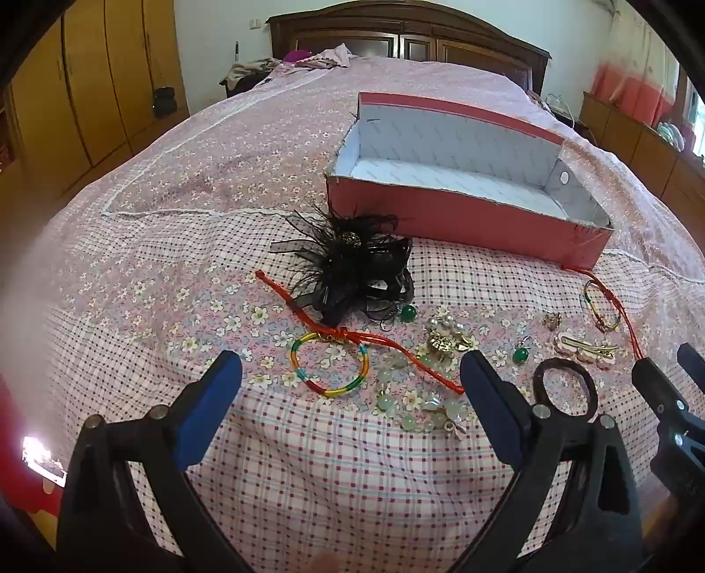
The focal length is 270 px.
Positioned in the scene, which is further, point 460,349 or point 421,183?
point 421,183

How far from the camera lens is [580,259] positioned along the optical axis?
18.8cm

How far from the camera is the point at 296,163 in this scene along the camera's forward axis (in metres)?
0.299

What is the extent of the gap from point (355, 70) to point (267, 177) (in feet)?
4.034

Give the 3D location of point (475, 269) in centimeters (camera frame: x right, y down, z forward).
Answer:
(9.5, -0.9, 18.6)

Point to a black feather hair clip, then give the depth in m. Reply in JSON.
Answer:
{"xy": [353, 265], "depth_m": 0.158}

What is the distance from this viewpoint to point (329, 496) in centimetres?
9.4

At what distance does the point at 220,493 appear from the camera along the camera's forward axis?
0.299 ft

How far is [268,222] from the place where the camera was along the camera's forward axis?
0.748 ft

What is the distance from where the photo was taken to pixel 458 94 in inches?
29.25

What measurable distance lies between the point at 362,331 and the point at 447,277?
0.073 metres

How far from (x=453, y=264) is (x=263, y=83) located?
153.1 cm

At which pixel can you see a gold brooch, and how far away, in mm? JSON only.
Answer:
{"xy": [443, 342], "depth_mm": 149}

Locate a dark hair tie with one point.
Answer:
(564, 388)

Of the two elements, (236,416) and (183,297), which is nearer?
(236,416)

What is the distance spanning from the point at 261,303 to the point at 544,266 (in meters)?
0.231

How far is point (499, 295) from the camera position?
0.172 m

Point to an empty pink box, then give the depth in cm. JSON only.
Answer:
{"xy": [463, 216], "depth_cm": 18.4}

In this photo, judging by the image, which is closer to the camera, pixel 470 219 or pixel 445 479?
pixel 445 479

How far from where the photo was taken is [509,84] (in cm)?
110.2

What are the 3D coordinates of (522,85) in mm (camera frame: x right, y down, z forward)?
(1236, -1388, 1228)

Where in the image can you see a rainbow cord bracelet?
(328, 368)
